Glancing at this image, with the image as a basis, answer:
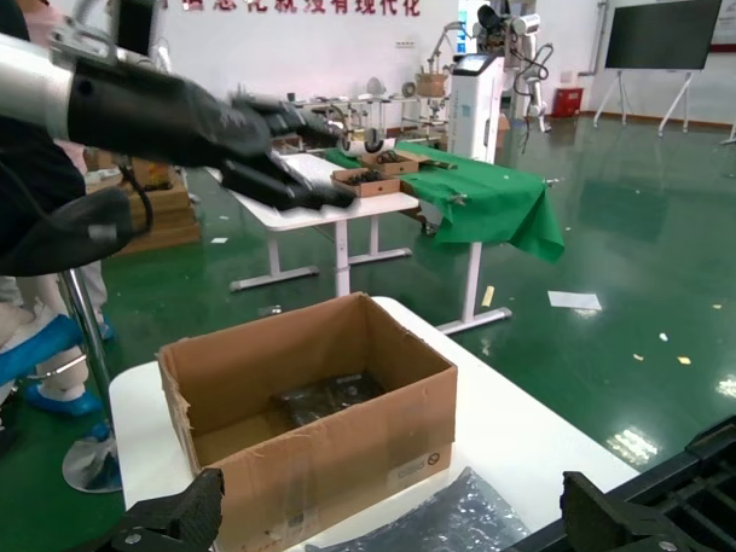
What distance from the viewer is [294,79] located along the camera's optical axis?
6636 millimetres

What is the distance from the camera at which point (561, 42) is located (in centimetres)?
798.9

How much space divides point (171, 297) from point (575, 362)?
214.4 centimetres

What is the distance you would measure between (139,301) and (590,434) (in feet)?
7.68

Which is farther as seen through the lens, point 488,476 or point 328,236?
point 328,236

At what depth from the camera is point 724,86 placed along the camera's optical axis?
6.55 m

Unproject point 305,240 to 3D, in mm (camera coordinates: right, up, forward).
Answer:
(-459, 255, 3462)

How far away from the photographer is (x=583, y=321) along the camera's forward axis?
2369 millimetres

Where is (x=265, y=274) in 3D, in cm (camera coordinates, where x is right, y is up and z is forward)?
(-64.0, 0.7, 294.7)

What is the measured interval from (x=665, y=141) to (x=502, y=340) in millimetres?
6610

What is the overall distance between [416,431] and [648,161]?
6505mm

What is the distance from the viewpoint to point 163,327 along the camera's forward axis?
2.39 meters

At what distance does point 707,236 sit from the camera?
348.6cm

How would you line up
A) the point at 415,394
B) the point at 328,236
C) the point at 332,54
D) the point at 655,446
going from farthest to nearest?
the point at 332,54
the point at 328,236
the point at 655,446
the point at 415,394

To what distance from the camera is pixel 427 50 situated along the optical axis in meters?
7.33

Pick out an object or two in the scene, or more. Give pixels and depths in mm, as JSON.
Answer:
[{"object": "green cloth", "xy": [494, 204], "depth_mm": 1936}, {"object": "box", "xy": [337, 452], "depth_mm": 521}]

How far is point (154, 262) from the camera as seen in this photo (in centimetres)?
315.7

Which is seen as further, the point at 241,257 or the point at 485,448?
the point at 241,257
